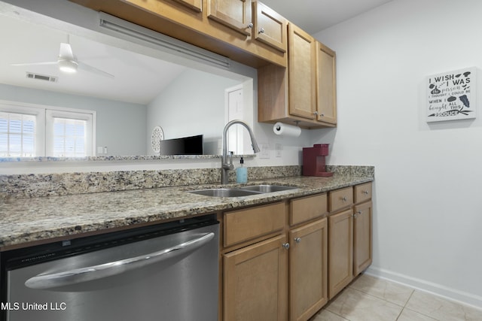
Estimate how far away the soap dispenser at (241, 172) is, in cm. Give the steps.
Opposite edges: (241, 156), (242, 184)
True span: about 20.2 cm
Span in the image = sqrt((242 - 241)^2 + (184 - 156)^2) = 28 px
Focal length: about 240 px
Depth = focal length * true span / span in the image = 240 * 20.2 / 28 = 173.1 cm
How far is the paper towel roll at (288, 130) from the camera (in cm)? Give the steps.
Opposite edges: (272, 128), (301, 131)
True span: about 24.1 cm
Span in the image = sqrt((301 - 272)^2 + (131 - 128)^2) = 29 px
Depth = focal length * true span / span in the image = 240 * 24.1 / 29 = 199.4 cm
